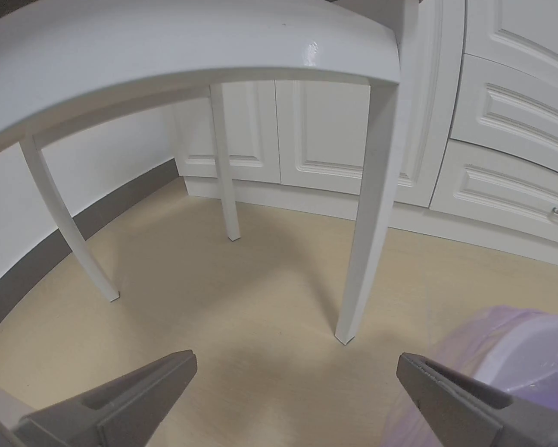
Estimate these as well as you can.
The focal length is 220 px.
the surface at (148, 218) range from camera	71.8 centimeters
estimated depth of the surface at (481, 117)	33.6 centimeters
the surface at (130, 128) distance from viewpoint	74.0 centimeters
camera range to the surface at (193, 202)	78.5 centimeters
